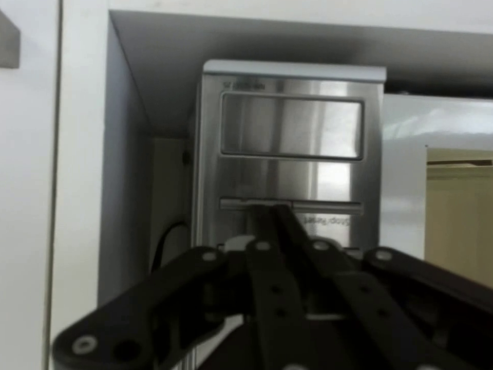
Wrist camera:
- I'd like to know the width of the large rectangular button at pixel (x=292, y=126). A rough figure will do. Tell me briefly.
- Probably around 27mm.
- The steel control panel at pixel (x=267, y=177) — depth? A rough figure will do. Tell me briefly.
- I'd estimate 175mm.
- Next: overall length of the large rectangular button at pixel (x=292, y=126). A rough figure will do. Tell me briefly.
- About 67mm, I think.
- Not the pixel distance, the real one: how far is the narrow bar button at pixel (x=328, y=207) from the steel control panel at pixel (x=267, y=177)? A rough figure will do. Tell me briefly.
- Best guess: 32mm.
